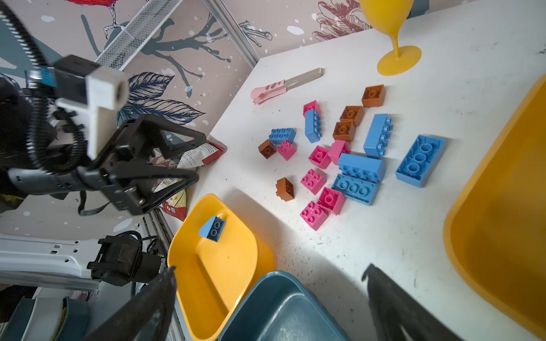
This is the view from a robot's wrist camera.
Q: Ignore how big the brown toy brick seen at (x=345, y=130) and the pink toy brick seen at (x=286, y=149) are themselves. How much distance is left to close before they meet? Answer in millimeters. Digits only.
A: 91
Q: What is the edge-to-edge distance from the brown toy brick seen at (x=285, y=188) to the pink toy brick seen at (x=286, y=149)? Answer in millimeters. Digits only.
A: 64
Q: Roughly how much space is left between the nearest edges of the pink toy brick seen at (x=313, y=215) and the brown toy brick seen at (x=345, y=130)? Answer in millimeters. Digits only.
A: 121
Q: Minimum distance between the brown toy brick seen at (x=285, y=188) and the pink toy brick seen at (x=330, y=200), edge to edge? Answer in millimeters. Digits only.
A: 58
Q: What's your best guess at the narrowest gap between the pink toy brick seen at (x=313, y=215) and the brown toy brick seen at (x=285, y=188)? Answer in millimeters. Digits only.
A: 44
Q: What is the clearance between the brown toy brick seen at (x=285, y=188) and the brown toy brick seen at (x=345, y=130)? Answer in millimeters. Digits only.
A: 114
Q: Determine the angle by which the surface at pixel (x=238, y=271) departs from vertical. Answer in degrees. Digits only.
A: 89
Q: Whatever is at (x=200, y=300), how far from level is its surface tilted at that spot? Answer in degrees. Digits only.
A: 79
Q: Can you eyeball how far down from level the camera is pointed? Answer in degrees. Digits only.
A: 42
